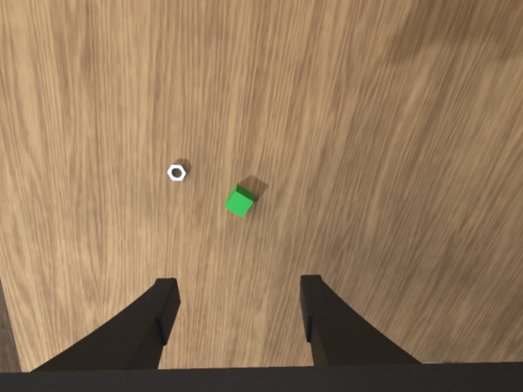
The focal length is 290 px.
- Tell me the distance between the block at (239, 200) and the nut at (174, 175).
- roughly 5.9 cm
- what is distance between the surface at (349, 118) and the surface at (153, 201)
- roughly 17.8 cm
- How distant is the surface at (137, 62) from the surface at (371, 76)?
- roughly 17.2 cm
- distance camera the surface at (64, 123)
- roughly 22.3 cm
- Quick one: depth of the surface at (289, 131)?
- roughly 22.9 cm
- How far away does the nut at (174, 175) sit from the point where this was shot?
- roughly 23.8 cm
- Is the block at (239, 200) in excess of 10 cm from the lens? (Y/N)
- Y
